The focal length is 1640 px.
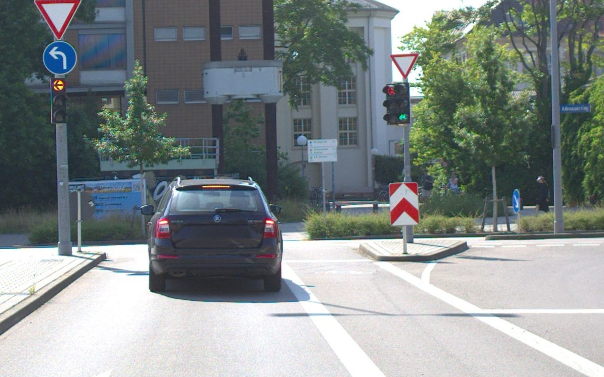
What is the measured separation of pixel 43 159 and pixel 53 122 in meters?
1.61

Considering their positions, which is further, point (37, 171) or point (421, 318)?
point (37, 171)

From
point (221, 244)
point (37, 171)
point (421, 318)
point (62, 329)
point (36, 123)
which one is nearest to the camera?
point (62, 329)

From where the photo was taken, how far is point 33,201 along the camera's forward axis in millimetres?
74830

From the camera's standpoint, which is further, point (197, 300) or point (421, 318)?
point (197, 300)

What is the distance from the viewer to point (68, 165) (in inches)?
2925

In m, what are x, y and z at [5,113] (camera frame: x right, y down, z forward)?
(-12.23, -3.10, 67.42)

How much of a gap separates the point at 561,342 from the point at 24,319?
206 inches

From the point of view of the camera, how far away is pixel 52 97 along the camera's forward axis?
78.8 meters

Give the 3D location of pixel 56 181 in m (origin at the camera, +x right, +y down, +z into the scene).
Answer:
(-11.11, -0.33, 74.07)

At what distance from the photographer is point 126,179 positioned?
6646 centimetres

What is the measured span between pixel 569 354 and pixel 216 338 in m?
3.18

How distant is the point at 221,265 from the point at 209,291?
1.93 feet

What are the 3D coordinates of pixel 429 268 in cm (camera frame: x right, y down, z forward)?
(203, 126, 2625)

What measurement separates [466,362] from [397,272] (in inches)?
455

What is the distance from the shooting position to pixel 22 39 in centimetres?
6900

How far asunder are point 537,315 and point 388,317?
1.73 m

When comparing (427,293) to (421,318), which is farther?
(427,293)

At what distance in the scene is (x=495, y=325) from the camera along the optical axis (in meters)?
16.7

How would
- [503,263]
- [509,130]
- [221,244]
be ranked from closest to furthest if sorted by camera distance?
[221,244] < [503,263] < [509,130]

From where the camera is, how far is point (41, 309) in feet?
57.8

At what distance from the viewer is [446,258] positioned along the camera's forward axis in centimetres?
2912

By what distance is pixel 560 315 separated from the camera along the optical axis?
17898 mm
